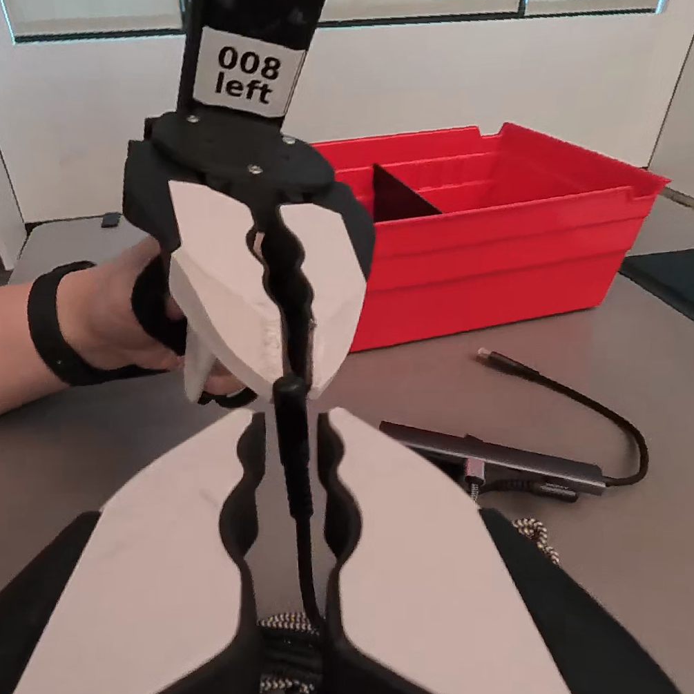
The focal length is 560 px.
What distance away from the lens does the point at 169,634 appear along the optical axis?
6.6cm

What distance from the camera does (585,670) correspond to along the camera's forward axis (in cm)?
6.5

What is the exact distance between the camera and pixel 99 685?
0.058 metres

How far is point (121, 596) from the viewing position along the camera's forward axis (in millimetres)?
71

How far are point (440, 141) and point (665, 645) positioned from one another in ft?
1.592

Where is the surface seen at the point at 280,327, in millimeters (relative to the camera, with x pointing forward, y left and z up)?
(155, 19, 3)

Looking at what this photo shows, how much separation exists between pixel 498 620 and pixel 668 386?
15.50 inches

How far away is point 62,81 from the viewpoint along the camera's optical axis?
2.517m

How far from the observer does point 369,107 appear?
2.948 m

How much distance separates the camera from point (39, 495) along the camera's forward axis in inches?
11.80

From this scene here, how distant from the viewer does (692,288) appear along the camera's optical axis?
545 millimetres

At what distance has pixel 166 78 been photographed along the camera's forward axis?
103.27 inches

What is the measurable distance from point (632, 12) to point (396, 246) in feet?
11.040

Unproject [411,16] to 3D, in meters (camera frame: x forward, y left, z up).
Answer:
(2.895, -0.263, 1.439)

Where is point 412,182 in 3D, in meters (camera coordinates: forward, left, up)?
(0.602, -0.060, 0.153)
